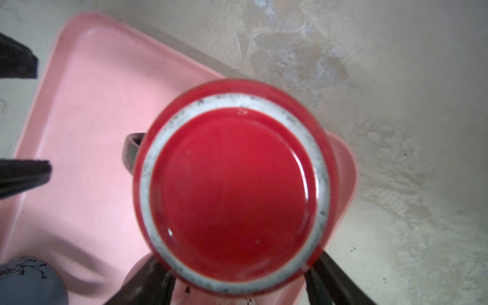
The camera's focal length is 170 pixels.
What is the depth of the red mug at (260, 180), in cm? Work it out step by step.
Actual size ≈ 7.6 cm
Edge pixels: (136, 212), (335, 162)
Size in pixels = sqrt((335 - 136)^2 + (212 - 162)^2) = 205 px
Distance = focal length * actual size / size in pixels = 170 * 7.6 / 205 = 6.3 cm
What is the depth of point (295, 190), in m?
0.063
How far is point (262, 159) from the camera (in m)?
0.064
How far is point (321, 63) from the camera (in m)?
0.142
